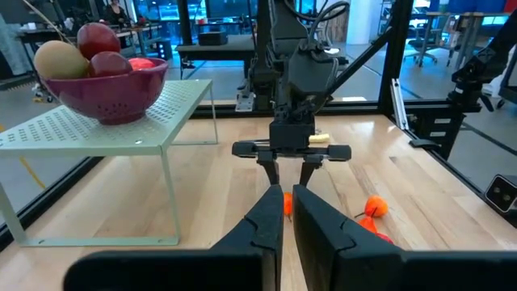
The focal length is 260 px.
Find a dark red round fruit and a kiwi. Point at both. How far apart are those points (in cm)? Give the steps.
Dark red round fruit: at (98, 40), depth ≈ 30.8 cm
Kiwi: at (60, 61), depth ≈ 29.0 cm
Offset across the image ≈ 4.4 cm
Depth offset = 30.8 - 29.0 = 1.8 cm
Distance = √(offset across the image² + depth offset²) = √(4.4² + 1.8²) = 4.8 cm
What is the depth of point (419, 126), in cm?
79.0
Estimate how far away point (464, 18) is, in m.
3.956
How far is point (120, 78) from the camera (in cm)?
29.3
